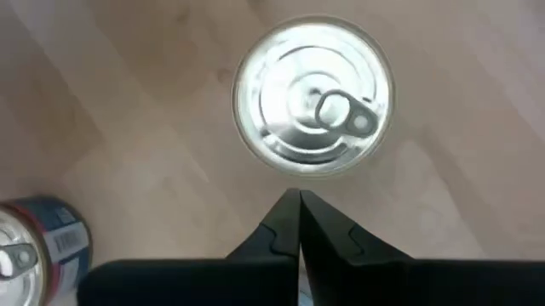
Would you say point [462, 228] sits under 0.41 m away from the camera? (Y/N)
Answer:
Y
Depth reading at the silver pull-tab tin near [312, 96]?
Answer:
0.182 m or so.
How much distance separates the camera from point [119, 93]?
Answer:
It's roughly 0.199 m from the lens.
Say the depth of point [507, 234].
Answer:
The depth is 0.179 m.
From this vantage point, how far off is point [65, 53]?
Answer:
Point [65, 53] sits about 0.202 m away.
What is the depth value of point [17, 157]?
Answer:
About 0.206 m.
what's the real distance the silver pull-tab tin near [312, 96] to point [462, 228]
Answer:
About 0.132 m.
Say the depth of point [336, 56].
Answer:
I'd estimate 0.182 m.
